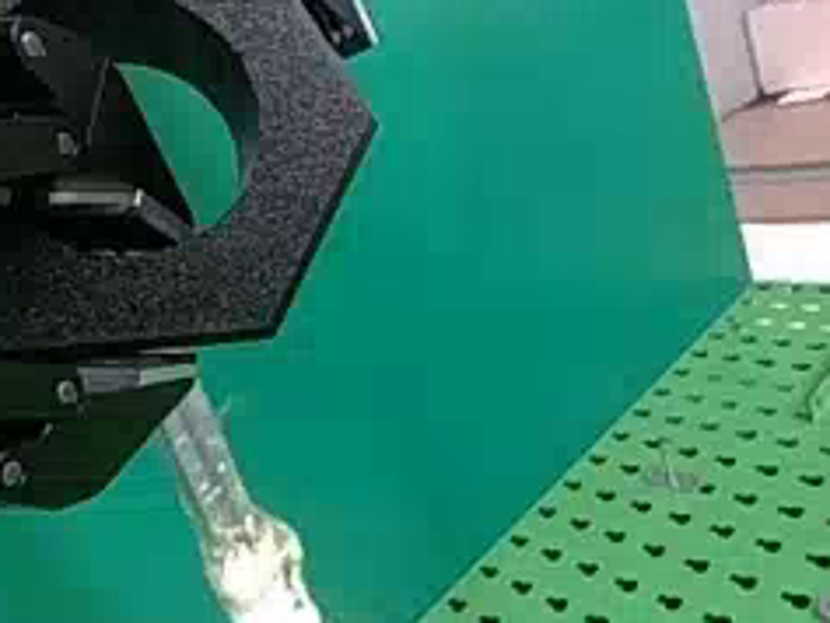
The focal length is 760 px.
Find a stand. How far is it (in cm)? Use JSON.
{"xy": [264, 572], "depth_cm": 33.5}
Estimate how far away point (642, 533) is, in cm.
78.5
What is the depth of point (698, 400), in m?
0.97
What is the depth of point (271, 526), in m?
0.34
